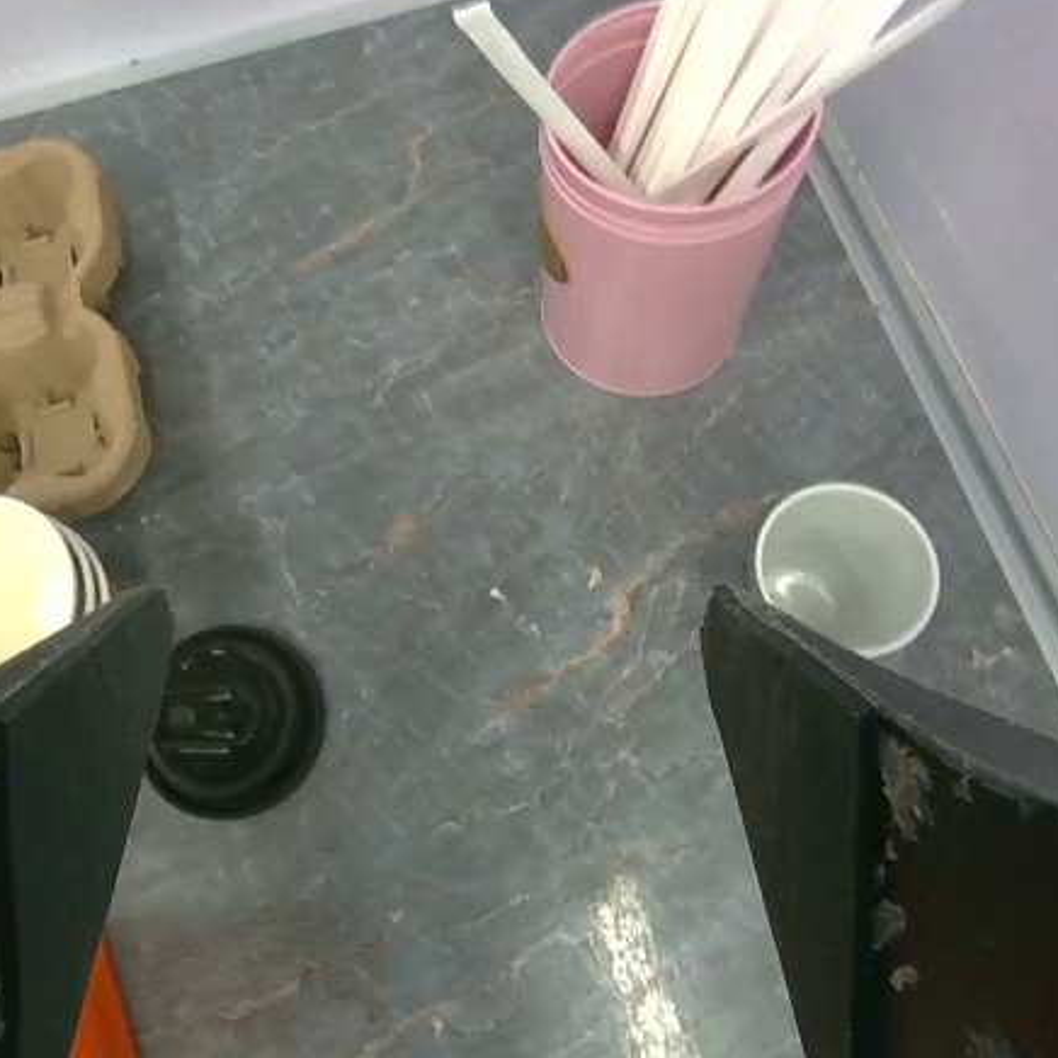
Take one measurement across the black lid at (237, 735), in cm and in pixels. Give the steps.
Physical size ≈ 8.5 cm
Edges: (218, 818), (262, 631)
Size in the image = √((262 - 218)² + (818 - 631)²) = 192 px
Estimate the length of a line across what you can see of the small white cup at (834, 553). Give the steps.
Physical size ≈ 7.0 cm
Edges: (767, 517), (935, 608)
Size in the image = √((935 - 767)² + (608 - 517)²) = 191 px
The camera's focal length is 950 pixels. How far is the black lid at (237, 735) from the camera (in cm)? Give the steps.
Depth = focal length × physical size / size in the image = 950 × 8.5 / 192 = 42.1 cm
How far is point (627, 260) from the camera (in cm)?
38.2
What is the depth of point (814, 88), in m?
0.347
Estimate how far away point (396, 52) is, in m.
0.586
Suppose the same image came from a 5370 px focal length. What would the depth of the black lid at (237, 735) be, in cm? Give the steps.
Depth = focal length × physical size / size in the image = 5370 × 8.5 / 192 = 237.7 cm
